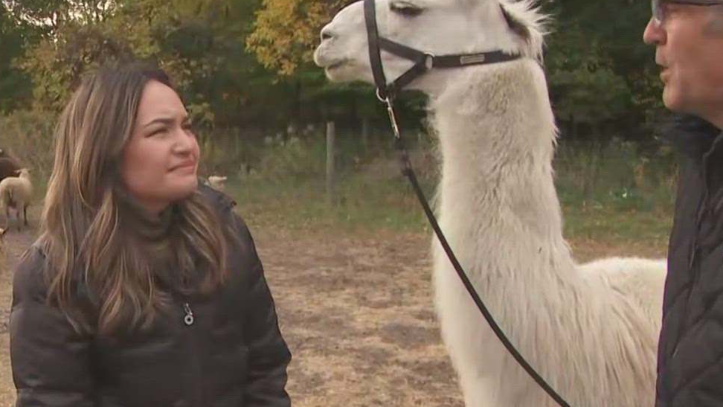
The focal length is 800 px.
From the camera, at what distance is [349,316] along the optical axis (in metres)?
7.60

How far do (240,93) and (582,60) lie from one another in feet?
32.1

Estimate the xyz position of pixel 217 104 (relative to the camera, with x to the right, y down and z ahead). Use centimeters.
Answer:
(-393, -269, 2241)

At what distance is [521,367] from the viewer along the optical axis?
241 cm

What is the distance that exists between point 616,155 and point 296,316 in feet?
33.1

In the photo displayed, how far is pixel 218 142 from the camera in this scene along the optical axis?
65.5ft

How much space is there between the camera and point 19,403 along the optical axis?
1.70 m

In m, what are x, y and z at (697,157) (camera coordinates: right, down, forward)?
(0.68, -0.09, 1.59)

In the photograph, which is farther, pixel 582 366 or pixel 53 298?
pixel 582 366

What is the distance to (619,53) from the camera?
17.7 m

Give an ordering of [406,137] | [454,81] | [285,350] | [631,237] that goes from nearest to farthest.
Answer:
[285,350], [454,81], [631,237], [406,137]

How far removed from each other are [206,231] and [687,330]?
108cm

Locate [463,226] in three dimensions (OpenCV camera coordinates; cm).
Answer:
(31, 7, 245)

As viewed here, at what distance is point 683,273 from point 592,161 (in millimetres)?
14030

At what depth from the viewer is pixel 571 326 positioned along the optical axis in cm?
243

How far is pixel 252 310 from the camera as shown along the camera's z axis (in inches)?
77.2

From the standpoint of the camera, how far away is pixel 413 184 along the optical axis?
2536 mm

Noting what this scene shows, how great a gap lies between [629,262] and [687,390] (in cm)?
183

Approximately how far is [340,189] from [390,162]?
6.82 feet

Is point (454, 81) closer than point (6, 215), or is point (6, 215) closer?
point (454, 81)

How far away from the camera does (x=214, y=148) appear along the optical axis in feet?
63.0

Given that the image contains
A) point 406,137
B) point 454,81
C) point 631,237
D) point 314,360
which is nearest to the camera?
point 454,81
